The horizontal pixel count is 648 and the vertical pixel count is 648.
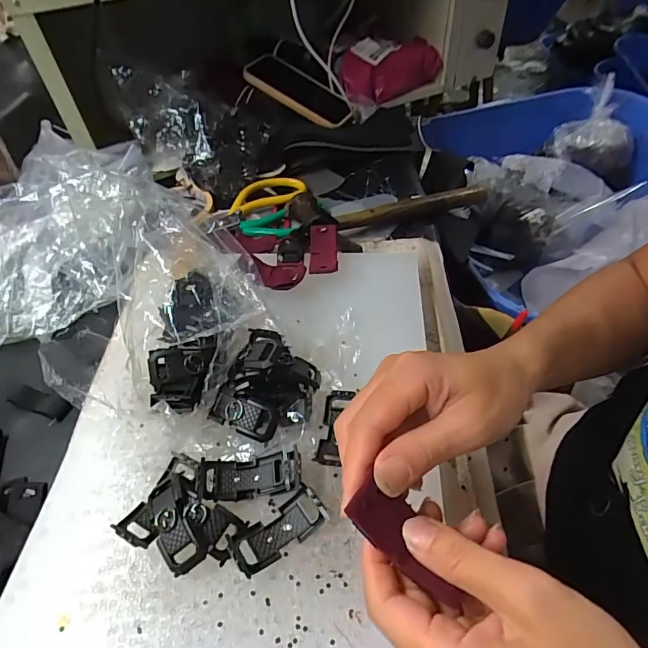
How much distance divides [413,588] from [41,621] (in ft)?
0.69

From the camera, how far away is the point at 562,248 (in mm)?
798

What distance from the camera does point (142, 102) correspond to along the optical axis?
1.928 feet

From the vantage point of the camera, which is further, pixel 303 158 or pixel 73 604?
pixel 303 158

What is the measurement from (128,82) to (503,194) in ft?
2.08

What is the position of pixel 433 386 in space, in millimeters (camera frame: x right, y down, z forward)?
(54, 31, 225)

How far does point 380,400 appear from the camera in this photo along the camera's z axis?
0.719 feet

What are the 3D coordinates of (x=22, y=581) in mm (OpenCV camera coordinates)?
(-177, 151, 269)

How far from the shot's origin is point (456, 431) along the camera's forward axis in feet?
0.71

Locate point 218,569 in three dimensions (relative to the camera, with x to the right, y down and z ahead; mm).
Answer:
(-62, 144, 268)

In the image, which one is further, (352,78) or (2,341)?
(352,78)

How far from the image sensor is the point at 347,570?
10.42 inches

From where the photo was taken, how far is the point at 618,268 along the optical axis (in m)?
0.36

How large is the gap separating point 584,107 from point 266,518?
0.99 metres

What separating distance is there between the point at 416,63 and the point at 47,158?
1.802 ft

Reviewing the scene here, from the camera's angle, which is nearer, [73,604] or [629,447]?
[73,604]

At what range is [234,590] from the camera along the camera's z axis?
261 mm

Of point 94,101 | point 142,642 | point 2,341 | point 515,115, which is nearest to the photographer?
point 142,642

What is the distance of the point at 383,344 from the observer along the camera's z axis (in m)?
0.38

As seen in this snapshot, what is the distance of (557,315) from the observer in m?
0.31

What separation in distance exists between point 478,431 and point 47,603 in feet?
0.85

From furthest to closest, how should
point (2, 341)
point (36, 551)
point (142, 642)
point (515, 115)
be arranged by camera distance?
1. point (515, 115)
2. point (2, 341)
3. point (36, 551)
4. point (142, 642)

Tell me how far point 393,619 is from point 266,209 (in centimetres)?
46.7
